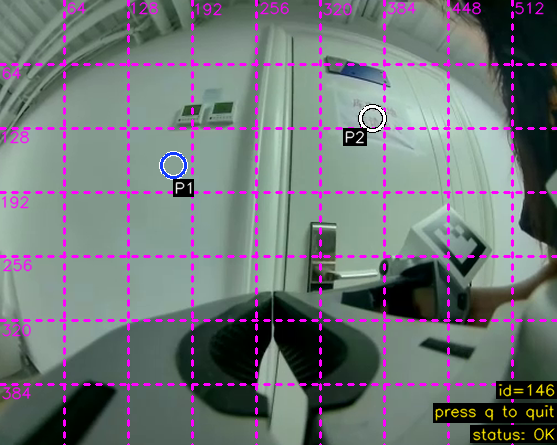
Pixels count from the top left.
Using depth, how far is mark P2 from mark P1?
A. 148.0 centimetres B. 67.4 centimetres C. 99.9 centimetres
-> B. 67.4 centimetres
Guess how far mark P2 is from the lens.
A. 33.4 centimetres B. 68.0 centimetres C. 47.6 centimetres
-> C. 47.6 centimetres
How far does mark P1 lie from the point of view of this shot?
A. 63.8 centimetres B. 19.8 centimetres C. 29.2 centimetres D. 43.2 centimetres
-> D. 43.2 centimetres
